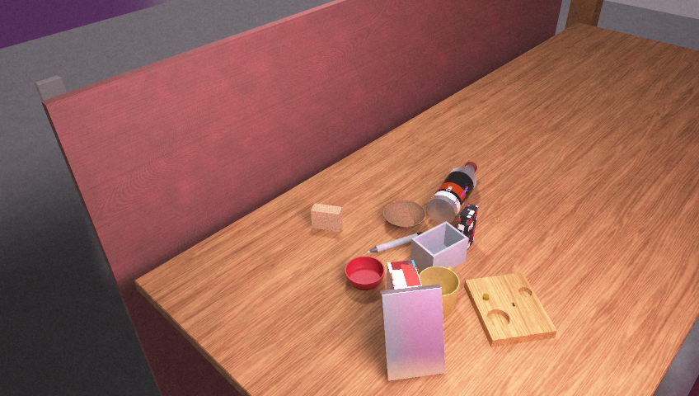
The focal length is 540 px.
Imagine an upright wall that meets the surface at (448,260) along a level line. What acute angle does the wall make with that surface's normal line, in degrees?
90

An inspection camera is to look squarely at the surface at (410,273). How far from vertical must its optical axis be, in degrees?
0

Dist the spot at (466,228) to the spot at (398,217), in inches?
7.3

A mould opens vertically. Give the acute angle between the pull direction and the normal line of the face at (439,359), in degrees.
64

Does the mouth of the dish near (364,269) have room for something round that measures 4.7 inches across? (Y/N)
N

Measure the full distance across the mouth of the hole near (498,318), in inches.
1.6

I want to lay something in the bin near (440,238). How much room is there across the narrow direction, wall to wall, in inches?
2.2

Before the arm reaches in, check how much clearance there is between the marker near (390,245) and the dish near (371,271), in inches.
1.6

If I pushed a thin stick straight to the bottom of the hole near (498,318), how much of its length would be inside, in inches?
0.5

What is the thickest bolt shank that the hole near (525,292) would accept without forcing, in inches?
1.0

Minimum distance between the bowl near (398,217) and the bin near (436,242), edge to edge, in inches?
2.3

